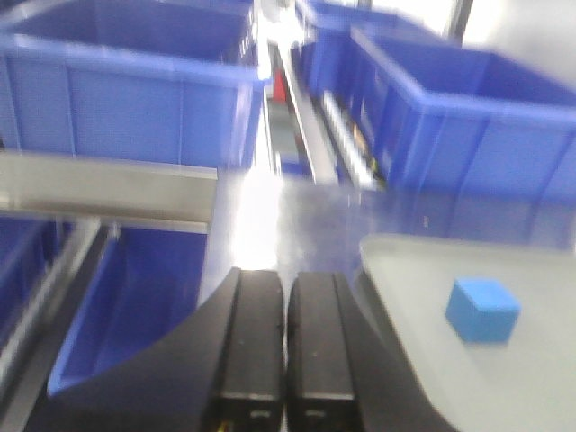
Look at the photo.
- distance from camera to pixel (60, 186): 0.609 m
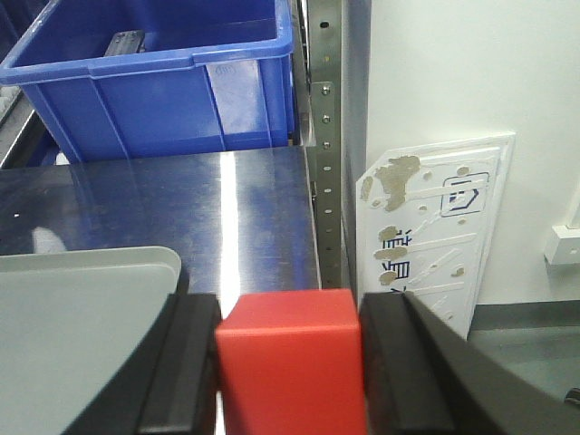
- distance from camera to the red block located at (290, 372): 0.100 m
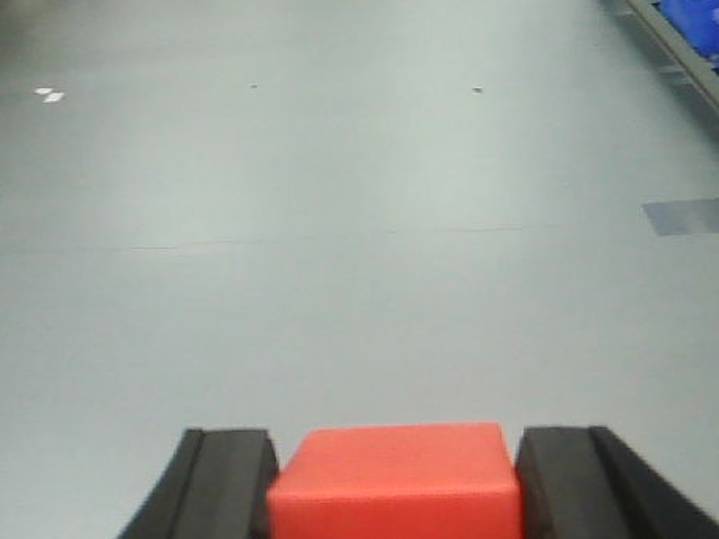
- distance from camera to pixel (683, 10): 1.896 m
